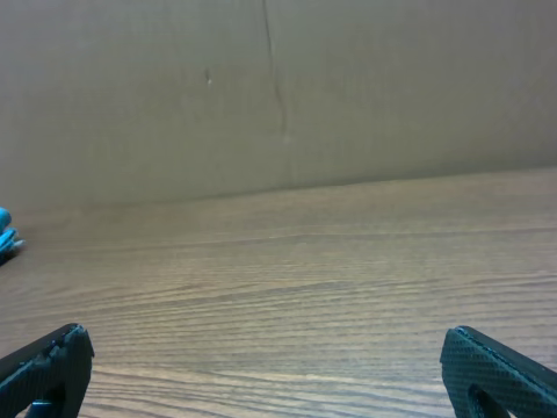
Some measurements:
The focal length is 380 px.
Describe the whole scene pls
A brown wood-grain surface fills the lower part of the frame and meets a plain greyish-beige wall with a thin vertical mark on it. Two dark, ridged gripper fingers come in at the bottom left and bottom right with nothing between them. A blue object is cut off by the left edge.
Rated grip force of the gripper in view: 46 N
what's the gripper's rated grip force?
46 N
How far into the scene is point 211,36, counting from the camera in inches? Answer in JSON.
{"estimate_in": 20.8}
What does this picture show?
A wrist-camera view of a mostly empty wood-grain surface against a plain greyish-beige wall, with dark gripper fingers at the bottom corners and a bit of something blue at the left edge.
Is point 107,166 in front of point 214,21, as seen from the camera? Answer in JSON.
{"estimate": false}
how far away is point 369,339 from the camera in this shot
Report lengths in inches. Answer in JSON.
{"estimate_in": 12.9}
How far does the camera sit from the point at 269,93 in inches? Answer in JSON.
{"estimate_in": 22.3}
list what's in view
A wood-grain surface, a plain upright wall or panel, two dark gripper fingers and a partly visible blue object.
